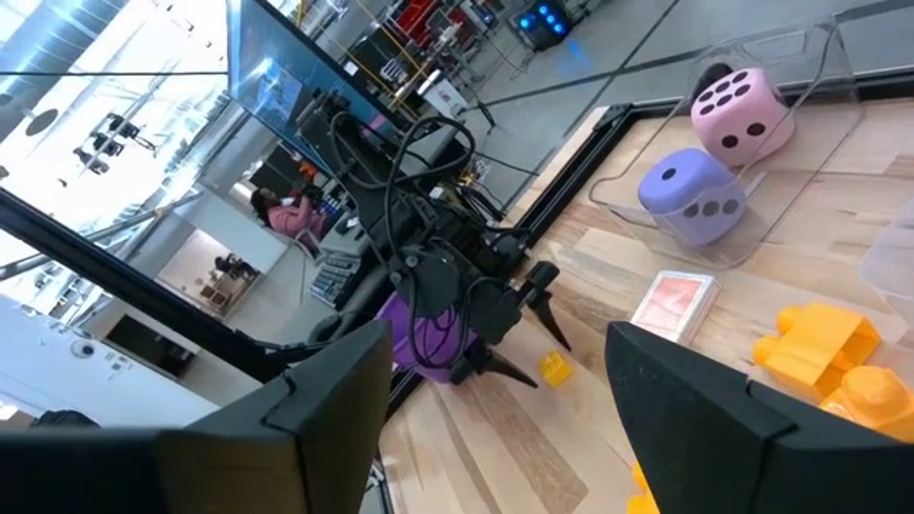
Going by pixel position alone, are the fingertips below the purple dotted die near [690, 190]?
yes

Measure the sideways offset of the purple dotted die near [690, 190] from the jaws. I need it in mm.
228 millimeters to the right

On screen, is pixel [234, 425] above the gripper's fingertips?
no

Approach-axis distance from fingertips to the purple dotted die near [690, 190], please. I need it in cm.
37.7 centimeters

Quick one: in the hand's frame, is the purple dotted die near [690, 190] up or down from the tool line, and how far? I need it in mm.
47 millimeters down

